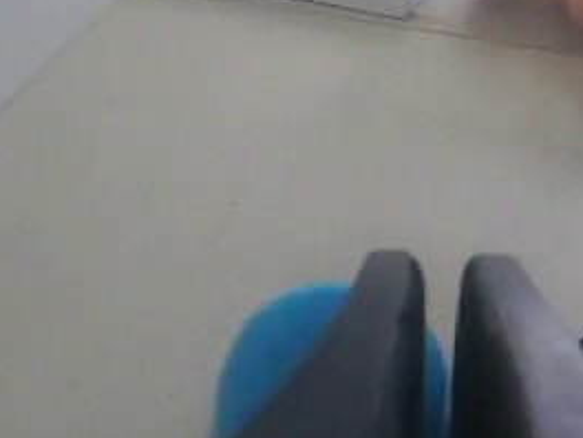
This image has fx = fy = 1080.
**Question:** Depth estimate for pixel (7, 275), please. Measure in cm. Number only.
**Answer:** 47.4

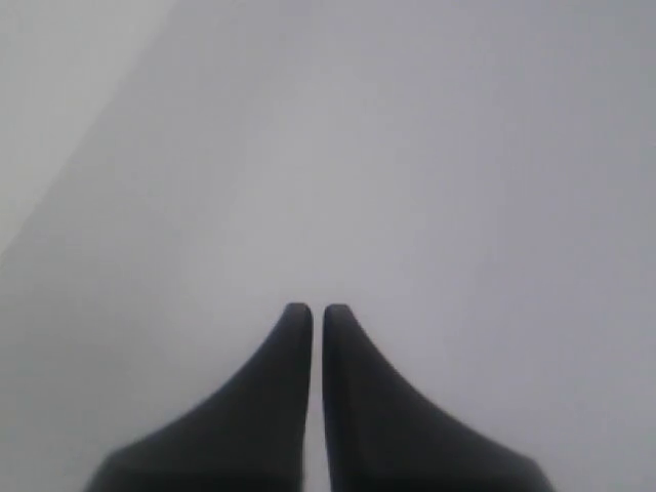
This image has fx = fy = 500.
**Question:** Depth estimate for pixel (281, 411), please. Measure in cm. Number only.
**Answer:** 6.8

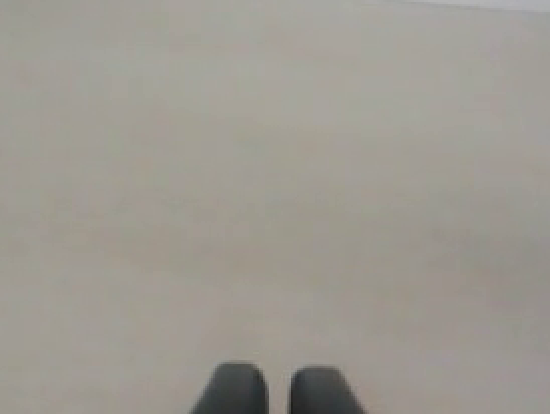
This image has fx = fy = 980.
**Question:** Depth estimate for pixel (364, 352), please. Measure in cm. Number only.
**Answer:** 39.0

